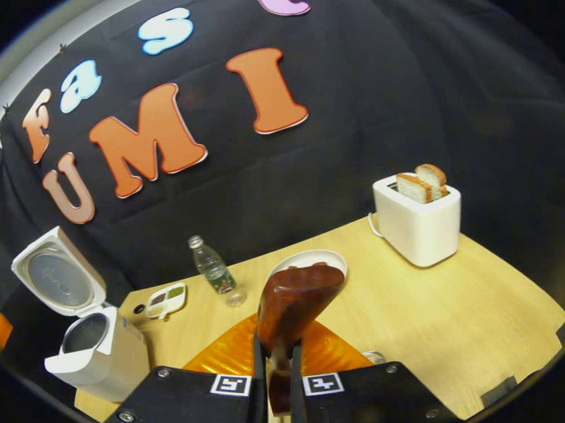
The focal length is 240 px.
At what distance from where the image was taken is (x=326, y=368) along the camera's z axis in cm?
7.7

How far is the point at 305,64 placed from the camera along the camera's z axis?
51.6 centimetres

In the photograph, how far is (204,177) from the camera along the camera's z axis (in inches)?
24.34

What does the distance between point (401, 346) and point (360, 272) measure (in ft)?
0.759

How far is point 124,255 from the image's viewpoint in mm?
695

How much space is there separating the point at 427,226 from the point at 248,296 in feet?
1.459

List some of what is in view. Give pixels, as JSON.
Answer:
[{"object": "spoon", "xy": [292, 303]}]

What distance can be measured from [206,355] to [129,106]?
72.7 cm

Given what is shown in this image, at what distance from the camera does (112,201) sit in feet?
1.996

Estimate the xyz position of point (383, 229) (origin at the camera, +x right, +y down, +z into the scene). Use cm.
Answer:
(25.3, 5.0, 53.2)

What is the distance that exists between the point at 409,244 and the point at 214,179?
53.1cm

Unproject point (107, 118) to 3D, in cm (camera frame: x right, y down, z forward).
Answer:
(-53.7, -32.8, 49.2)

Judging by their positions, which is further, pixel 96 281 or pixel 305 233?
pixel 305 233

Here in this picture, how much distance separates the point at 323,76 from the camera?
0.534 metres

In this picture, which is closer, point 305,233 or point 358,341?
point 358,341

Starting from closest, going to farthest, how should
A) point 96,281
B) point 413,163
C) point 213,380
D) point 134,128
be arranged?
point 213,380, point 96,281, point 134,128, point 413,163

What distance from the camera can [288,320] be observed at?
0.084 m

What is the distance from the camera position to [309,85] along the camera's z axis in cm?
54.3
